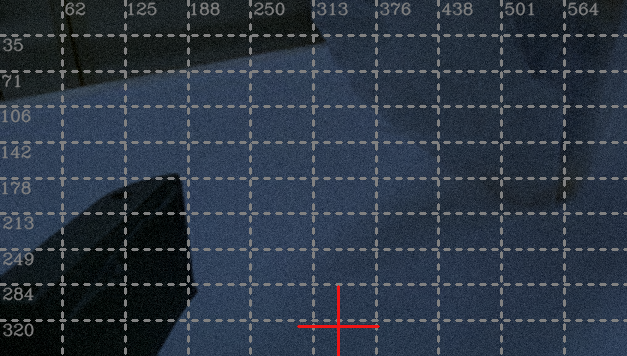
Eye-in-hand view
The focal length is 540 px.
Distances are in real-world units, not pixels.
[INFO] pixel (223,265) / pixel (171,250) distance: 16.2 cm
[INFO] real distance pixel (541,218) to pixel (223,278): 16.6 cm
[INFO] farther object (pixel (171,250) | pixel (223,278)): pixel (223,278)
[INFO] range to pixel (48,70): 145.1 cm
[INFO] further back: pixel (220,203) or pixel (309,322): pixel (220,203)
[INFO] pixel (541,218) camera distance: 27.6 cm
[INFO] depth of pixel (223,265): 24.9 cm
